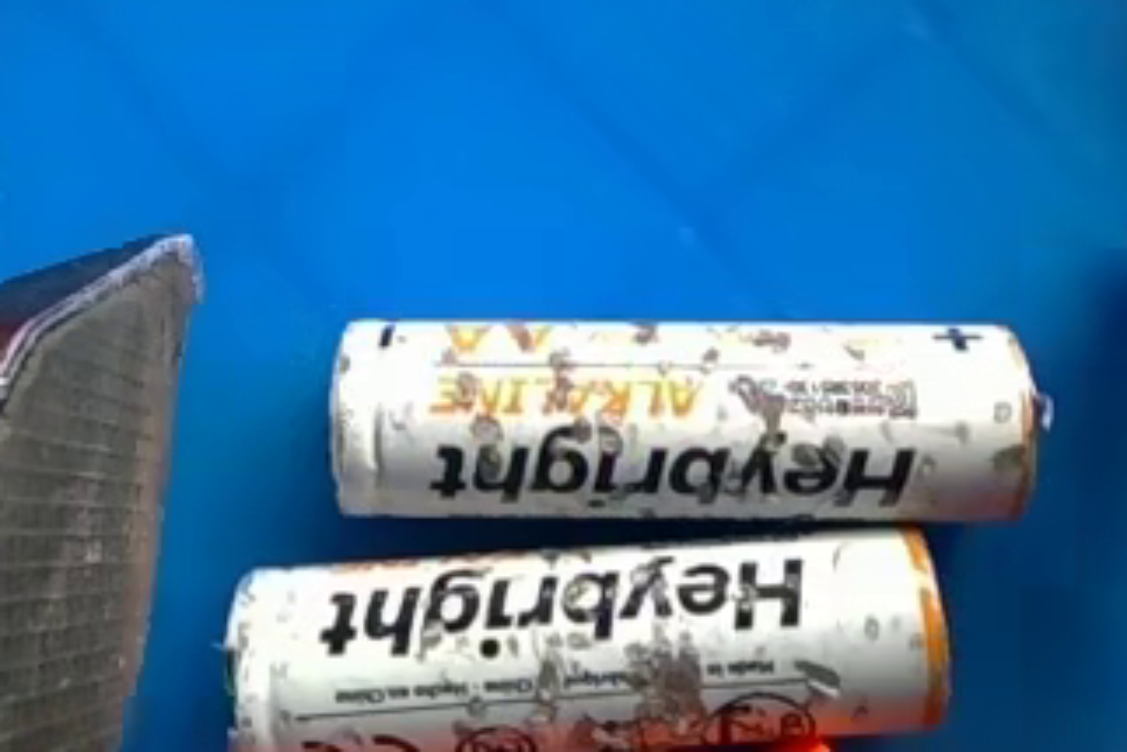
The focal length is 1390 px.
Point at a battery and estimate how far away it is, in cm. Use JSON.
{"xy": [768, 638], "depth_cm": 9.1}
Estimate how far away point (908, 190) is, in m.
0.110
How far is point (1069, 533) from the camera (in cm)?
10.5
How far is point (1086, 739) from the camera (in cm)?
10.2
